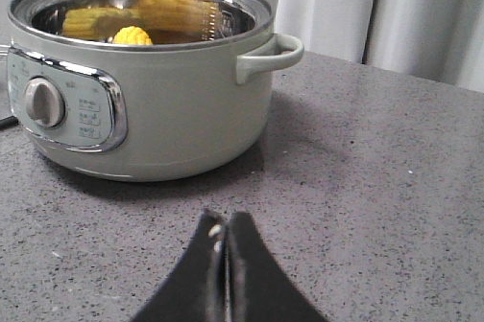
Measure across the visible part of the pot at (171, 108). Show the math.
Actual size ≈ 21.9 cm
Opposite edges: (8, 78), (271, 78)
Size in pixels = 271 - 8 = 263 px
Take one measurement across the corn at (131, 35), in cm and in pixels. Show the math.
Actual size ≈ 3.2 cm
Opposite edges: (115, 35), (147, 35)
Size in pixels = 147 - 115 = 32 px
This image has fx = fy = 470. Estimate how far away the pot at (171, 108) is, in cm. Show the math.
Depth = focal length * actual size / size in pixels = 470 * 21.9 / 263 = 39.1 cm
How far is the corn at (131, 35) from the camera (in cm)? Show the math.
Depth = focal length * actual size / size in pixels = 470 * 3.2 / 32 = 47.0 cm
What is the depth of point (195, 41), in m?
0.538
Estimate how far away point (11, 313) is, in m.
0.293
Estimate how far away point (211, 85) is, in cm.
36.3
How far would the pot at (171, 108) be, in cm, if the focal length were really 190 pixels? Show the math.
Depth = focal length * actual size / size in pixels = 190 * 21.9 / 263 = 15.8 cm
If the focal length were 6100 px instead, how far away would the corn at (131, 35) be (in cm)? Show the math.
Depth = focal length * actual size / size in pixels = 6100 * 3.2 / 32 = 610.0 cm
